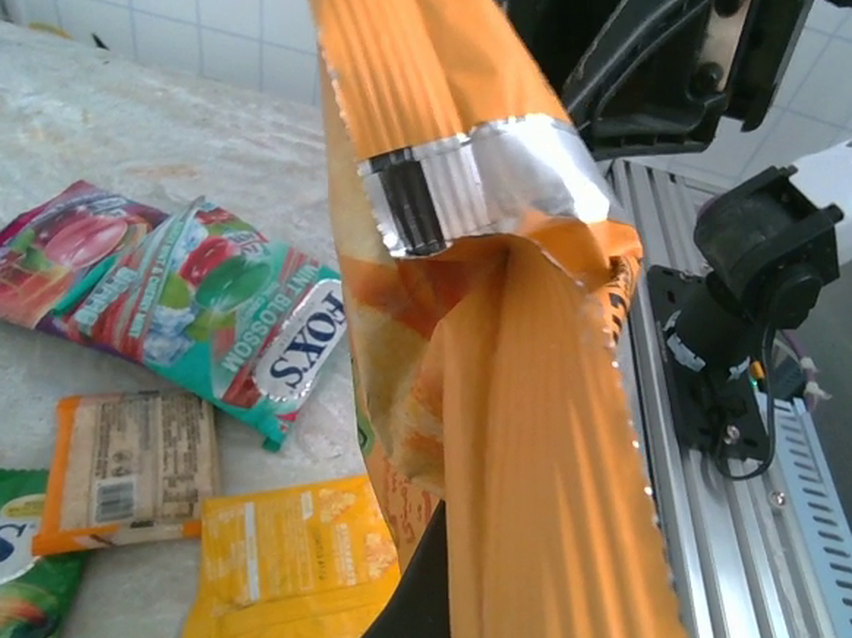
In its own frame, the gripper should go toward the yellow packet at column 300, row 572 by 7.7 cm to the left and 14.7 cm down.
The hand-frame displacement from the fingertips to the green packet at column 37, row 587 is 18.4 cm to the left, 13.9 cm down and 9.1 cm forward.
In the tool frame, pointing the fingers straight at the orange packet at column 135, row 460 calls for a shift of 17.1 cm to the left and 12.3 cm down.
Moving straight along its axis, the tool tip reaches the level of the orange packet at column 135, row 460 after 15.4 cm.
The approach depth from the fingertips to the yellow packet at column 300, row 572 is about 10.7 cm.
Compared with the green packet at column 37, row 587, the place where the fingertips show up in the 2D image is higher.
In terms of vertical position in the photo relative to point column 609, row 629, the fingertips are further up.
